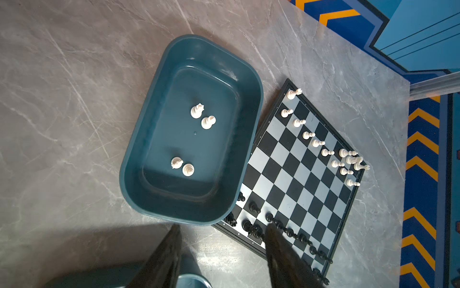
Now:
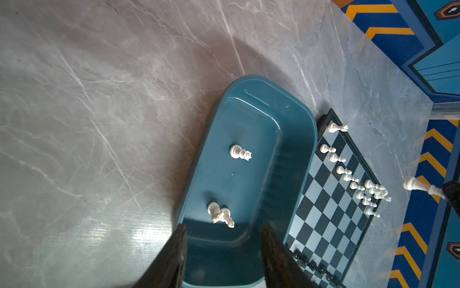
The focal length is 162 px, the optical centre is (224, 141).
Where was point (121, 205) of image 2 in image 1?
[91, 152]
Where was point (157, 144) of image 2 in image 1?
[123, 102]
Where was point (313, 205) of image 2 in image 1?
[281, 168]
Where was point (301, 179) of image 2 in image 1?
[251, 131]
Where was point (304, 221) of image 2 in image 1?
[273, 183]
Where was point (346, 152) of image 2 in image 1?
[311, 119]
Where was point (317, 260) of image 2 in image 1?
[295, 228]
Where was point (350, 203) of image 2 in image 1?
[325, 171]
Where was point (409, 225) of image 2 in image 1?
[413, 211]
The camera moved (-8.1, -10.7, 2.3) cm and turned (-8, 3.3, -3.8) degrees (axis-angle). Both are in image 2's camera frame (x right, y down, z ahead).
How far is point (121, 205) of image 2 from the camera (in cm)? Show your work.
In image 1: (91, 152)
Lens distortion: small
Without the rotation = (91, 152) rotated by (8, -3.3, 3.8) degrees = (74, 120)
Disparity in y = 120 - 205 = -85 px
Pixels from centre = 120 - 141 = -21 px
Depth = (focal length · move down - pixels from centre · move ahead) / disparity = (162 · (-10.7) - (-21) · 2.3) / (-85) = (-1733.4 - (-48.3)) / (-85) = -1685.1 / (-85) = 19.8 cm
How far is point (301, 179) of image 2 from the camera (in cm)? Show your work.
In image 1: (251, 131)
Lens distortion: small
Without the rotation = (251, 131) rotated by (8, -3.3, 3.8) degrees = (243, 110)
Disparity in y = 110 - 179 = -69 px
Pixels from centre = 110 - 141 = -31 px
Depth = (focal length · move down - pixels from centre · move ahead) / disparity = (162 · (-10.7) - (-31) · 2.3) / (-69) = (-1733.4 - (-71.3)) / (-69) = -1662.1 / (-69) = 24.1 cm
